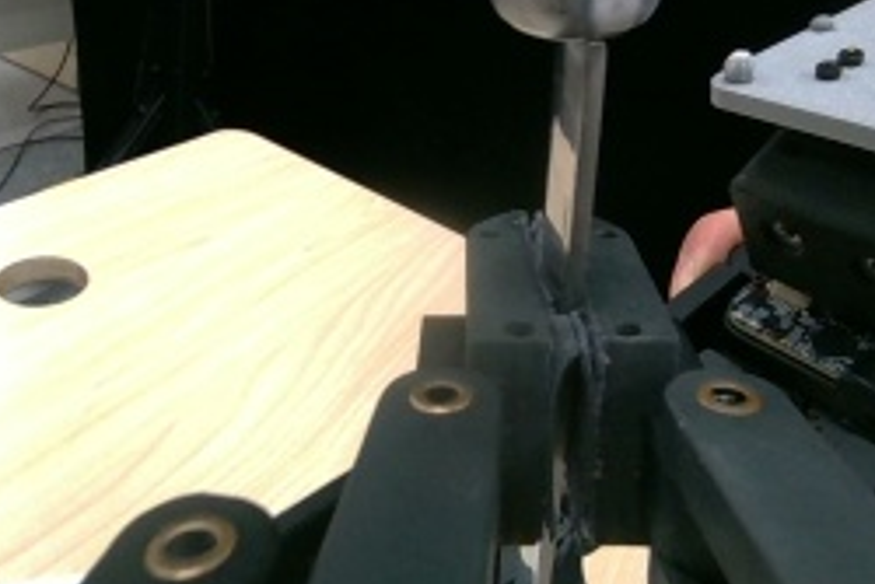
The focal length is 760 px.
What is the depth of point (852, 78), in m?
0.146
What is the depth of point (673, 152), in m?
1.238
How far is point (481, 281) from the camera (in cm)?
9.2
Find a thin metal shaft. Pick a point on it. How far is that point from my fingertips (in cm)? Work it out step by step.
Where the fingertips would meet: pixel (534, 278), depth ≈ 11.4 cm
Thin metal shaft: pixel (586, 54), depth ≈ 7.9 cm
Forward = object depth - fingertip depth = 7.9 - 11.4 = -3.5 cm
Right of the fingertips ≈ 0.3 cm
Down from the fingertips ≈ -2.6 cm
Total distance = √(forward² + right² + down²) = √((-3.5)² + 0.3² + (-2.6)²) = 4.4 cm
